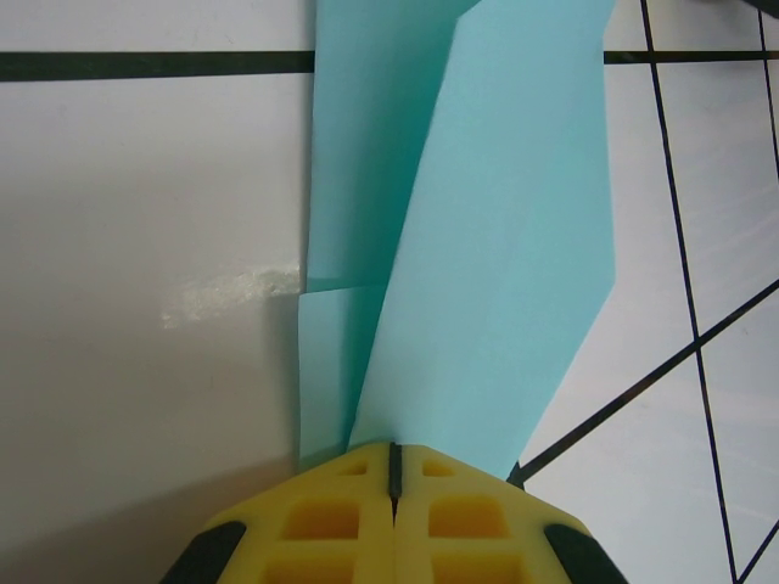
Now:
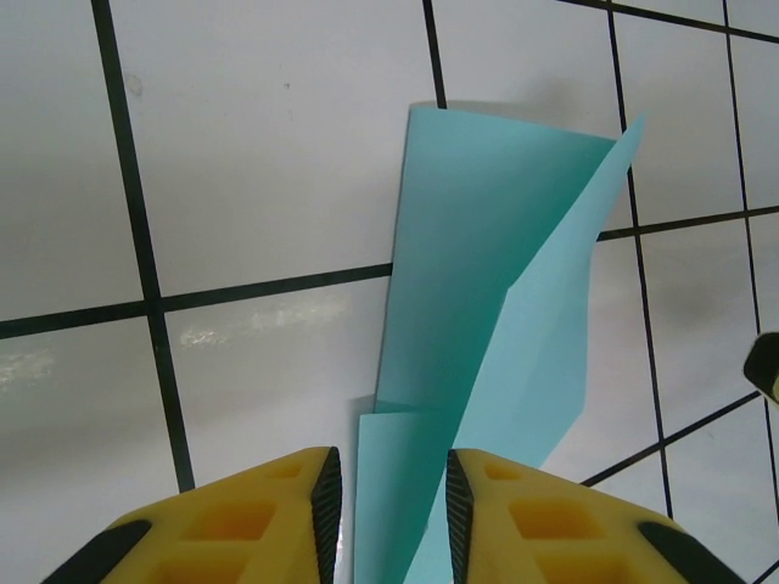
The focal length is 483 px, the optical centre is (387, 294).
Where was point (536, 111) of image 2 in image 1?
out of view
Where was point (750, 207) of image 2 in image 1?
[768, 49]
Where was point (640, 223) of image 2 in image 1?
[656, 47]
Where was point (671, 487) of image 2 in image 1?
[710, 396]
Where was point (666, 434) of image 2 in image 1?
[701, 330]
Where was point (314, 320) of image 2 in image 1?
[166, 137]
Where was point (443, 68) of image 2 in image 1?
out of view
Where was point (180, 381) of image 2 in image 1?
out of view
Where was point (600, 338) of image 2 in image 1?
[621, 201]
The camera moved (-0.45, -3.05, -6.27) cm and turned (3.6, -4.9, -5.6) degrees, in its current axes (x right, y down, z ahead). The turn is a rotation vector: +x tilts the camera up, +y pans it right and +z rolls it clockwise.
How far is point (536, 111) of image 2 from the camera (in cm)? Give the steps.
In image 1: out of view, so can't triangulate
Depth by eye ≈ 18.8 cm
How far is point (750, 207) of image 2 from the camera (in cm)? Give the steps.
In image 1: (768, 49)
Lens distortion: small
With the camera's turn undone = (768, 49) rotated by (-3.6, 4.9, 5.6) degrees = (850, 111)
Parallax in x = 850 - 750 = 100 px
Pixels from centre = 850 - 387 = 463 px
Depth = (focal length · move right - pixels from centre · move ahead) / parallax = (483 · (-0.45) - 463 · (-6.27)) / 100 = (-217.35 - (-2903.01)) / 100 = 2685.66 / 100 = 26.9 cm
